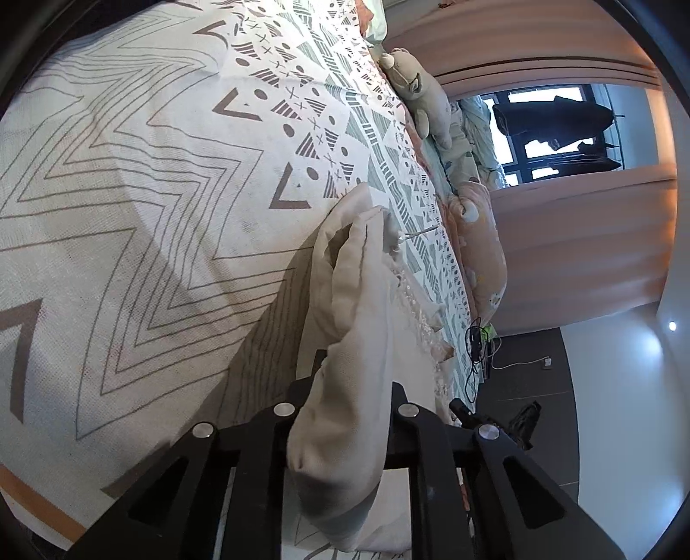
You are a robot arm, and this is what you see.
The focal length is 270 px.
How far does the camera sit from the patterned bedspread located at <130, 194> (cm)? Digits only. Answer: 7.8
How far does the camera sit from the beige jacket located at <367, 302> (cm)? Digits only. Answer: 10.3
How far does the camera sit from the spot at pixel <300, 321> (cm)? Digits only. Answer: 16.6
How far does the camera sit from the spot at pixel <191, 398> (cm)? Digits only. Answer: 9.5
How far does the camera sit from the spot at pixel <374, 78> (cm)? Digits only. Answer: 46.4
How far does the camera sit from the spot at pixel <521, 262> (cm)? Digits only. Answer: 145.0
